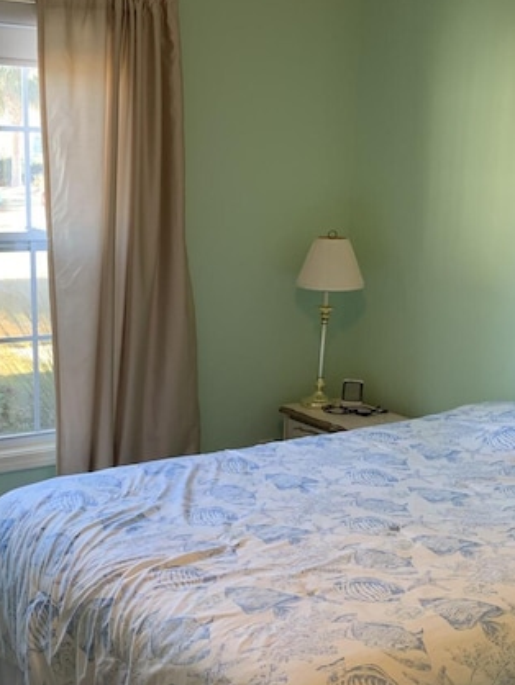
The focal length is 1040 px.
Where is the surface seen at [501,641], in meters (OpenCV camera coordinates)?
(0.47, 0.58, 1.97)

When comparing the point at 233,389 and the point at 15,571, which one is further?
the point at 233,389

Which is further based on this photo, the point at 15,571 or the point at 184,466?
the point at 184,466

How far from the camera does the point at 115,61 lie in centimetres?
374

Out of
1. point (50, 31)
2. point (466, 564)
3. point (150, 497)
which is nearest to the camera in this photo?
point (466, 564)

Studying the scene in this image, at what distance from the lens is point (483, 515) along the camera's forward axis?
2691mm

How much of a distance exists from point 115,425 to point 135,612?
181cm

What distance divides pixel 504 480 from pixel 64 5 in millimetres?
2146

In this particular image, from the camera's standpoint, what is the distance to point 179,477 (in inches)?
114

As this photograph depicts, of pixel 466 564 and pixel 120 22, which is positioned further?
pixel 120 22

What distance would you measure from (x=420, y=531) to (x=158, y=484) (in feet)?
2.44

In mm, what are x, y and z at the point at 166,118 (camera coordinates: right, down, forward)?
(-335, -813, 3892)

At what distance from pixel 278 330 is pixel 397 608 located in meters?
2.44

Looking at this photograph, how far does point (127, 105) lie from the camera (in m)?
3.76

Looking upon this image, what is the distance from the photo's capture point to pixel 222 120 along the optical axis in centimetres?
414

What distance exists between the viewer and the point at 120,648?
2.08 m

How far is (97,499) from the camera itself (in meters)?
2.69

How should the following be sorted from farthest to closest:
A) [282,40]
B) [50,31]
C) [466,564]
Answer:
[282,40], [50,31], [466,564]

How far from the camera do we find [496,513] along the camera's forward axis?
2.71m

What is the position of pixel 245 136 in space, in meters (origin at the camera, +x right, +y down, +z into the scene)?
(-0.05, -0.81, 4.22)

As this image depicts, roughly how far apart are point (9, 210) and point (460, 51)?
180 centimetres

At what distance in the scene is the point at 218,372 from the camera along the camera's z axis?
425 centimetres

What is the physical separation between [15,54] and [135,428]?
1.38 m
